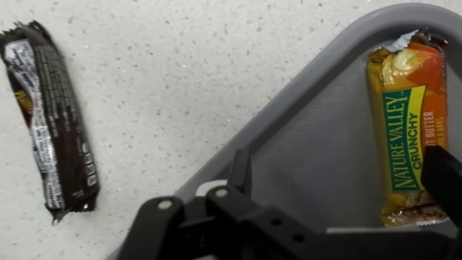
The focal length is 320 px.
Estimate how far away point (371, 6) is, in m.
0.20
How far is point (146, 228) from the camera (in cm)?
9.4
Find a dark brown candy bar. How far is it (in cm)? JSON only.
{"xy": [38, 74], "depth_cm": 19.5}
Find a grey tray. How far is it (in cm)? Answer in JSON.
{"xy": [307, 136], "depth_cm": 22.4}
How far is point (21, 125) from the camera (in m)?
0.23
